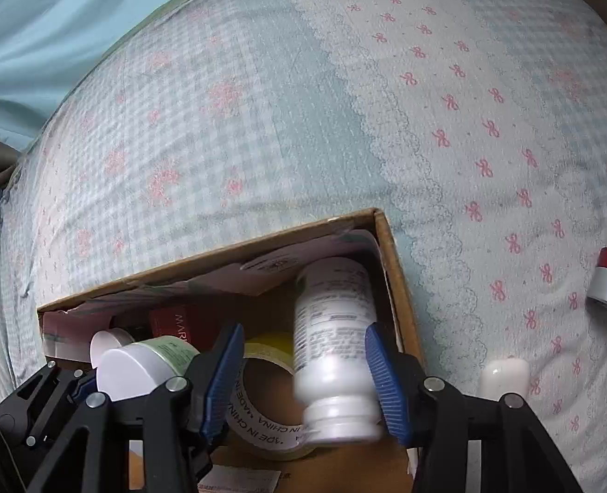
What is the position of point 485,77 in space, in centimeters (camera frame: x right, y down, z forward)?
(15.3, -14.4, 17.3)

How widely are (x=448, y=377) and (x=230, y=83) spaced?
0.317 metres

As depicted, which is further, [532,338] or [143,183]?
[143,183]

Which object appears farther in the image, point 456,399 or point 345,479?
point 345,479

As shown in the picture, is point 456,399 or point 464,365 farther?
point 464,365

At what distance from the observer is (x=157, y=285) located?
0.142 metres

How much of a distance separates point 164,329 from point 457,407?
201 mm

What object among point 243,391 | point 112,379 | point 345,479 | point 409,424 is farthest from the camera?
point 243,391

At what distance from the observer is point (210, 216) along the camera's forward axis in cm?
23.0

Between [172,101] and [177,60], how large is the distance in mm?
70

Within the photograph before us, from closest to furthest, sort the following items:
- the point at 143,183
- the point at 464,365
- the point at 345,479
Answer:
the point at 345,479 < the point at 464,365 < the point at 143,183

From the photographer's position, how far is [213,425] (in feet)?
0.206

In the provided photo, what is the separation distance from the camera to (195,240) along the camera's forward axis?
23.3cm

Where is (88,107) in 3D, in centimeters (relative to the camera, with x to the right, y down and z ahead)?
(-35.9, -23.7, 33.4)

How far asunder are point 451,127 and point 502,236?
88mm

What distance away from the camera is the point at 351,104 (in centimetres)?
20.5

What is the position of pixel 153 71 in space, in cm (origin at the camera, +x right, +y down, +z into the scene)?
(-19.6, -23.2, 28.5)

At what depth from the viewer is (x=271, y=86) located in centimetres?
22.9

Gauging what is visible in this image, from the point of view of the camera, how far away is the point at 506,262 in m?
0.163

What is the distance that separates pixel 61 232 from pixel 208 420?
0.431m

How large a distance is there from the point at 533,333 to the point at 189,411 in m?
0.218

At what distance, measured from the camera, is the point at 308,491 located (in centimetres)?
12.7

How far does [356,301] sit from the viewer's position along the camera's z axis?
144mm
